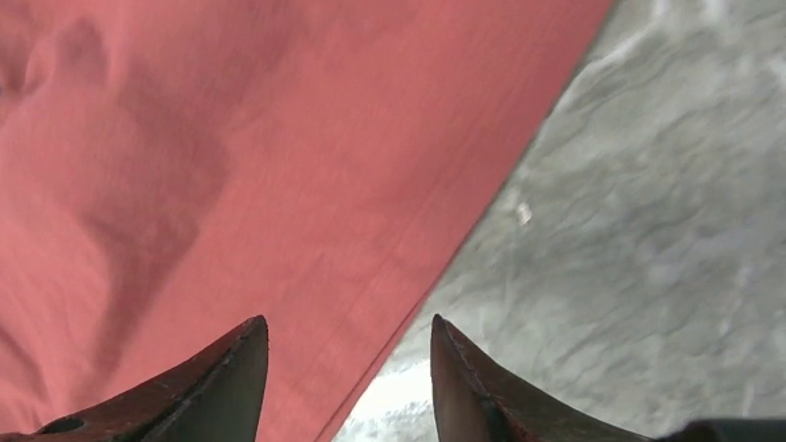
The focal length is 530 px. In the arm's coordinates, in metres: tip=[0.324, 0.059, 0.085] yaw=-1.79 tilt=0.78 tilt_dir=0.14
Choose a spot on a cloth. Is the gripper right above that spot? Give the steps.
Cloth: pixel (224, 135)
Going straight down, the gripper lands at: (414, 284)
Offset right in the picture ≈ -0.086 m
Offset up in the picture ≈ 0.062 m
Picture right, in the arm's axes = (cos(yaw), sin(yaw)) = (cos(-1.79), sin(-1.79)) = (-0.217, -0.976)
Picture up, in the arm's axes = (-sin(yaw), cos(yaw)) = (0.976, -0.217)
Move = offset right × picture right + offset up × picture up = -0.086 × (-0.217, -0.976) + 0.062 × (0.976, -0.217) = (0.079, 0.070) m
New position = tip + move = (0.324, 0.059) + (0.079, 0.070) = (0.403, 0.129) m
Distance to move = √(0.079² + 0.070²) = 0.106 m
Lined up (within 0.02 m)? 0.106 ≥ 0.02, so no
